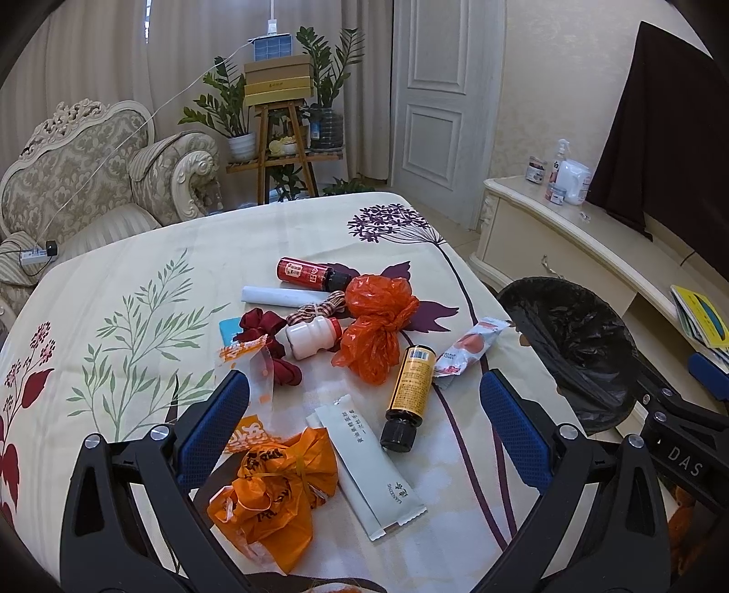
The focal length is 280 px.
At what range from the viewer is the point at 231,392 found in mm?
91

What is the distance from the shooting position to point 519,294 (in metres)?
0.394

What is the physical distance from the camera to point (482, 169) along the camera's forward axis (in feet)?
4.709

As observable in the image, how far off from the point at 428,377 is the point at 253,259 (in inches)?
9.16

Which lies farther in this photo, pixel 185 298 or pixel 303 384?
pixel 185 298

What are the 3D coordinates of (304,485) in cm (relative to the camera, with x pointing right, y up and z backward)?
(-3.1, -9.6, -11.6)

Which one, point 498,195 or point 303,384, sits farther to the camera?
point 498,195

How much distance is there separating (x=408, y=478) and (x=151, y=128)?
1980 millimetres

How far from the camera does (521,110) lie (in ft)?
3.475

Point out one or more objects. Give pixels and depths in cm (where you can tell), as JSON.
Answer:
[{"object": "floral tablecloth", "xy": [136, 283], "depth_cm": 27.0}, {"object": "dark red ribbon", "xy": [269, 342], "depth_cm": 18.5}, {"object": "white door", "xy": [437, 100], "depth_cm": 146.2}, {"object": "white bottle", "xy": [312, 337], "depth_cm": 19.8}, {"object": "sofa", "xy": [82, 182]}, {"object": "snack wrapper", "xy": [469, 346], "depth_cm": 19.0}]

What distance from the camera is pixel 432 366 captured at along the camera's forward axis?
0.599 ft

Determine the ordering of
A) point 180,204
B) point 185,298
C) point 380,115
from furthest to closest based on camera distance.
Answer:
point 380,115
point 180,204
point 185,298

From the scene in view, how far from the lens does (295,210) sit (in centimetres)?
39.6

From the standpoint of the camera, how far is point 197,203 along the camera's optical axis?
95.9 centimetres

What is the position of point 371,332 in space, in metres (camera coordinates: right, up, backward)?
(0.004, -0.025, -0.186)

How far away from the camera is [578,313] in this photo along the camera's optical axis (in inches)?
15.40

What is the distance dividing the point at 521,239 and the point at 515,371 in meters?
0.858

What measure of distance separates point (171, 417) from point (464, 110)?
1829mm
